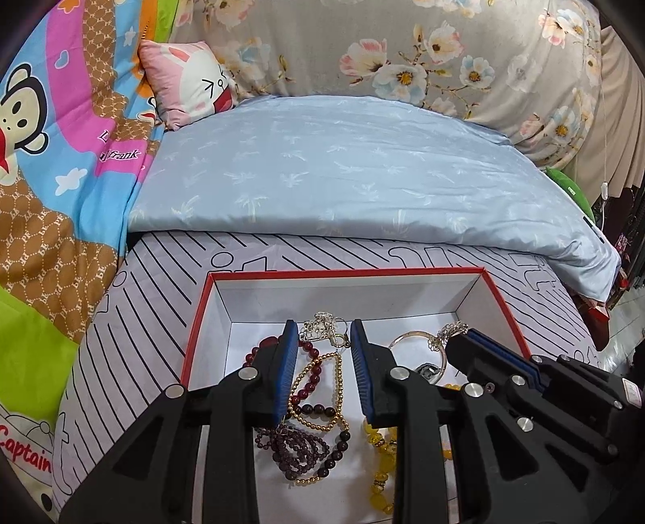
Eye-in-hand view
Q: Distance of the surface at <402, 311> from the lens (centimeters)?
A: 21.5 centimeters or so.
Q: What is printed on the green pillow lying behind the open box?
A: That pillow is light blue, with small pale plant shapes.
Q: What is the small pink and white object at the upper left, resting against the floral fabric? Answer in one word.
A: Cushion
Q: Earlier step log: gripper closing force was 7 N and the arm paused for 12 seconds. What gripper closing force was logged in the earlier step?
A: 7 N
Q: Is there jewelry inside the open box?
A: Yes, several pieces.
